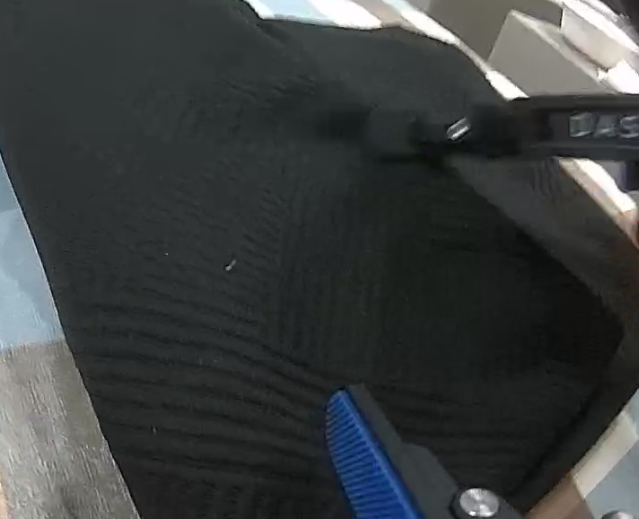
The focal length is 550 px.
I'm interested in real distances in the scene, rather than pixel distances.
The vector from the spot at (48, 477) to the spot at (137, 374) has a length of 4.5 centimeters.
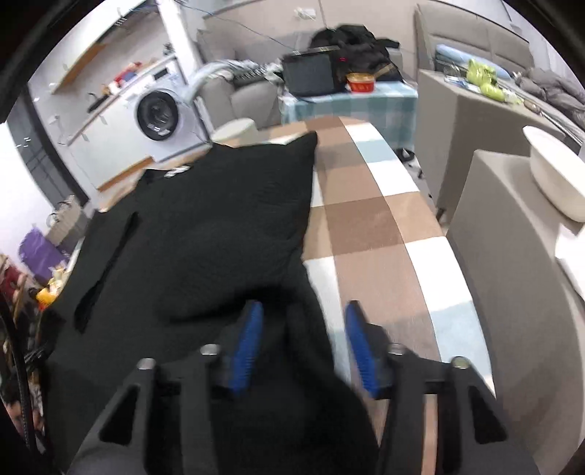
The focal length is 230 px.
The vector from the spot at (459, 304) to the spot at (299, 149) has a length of 25.9 centimeters.
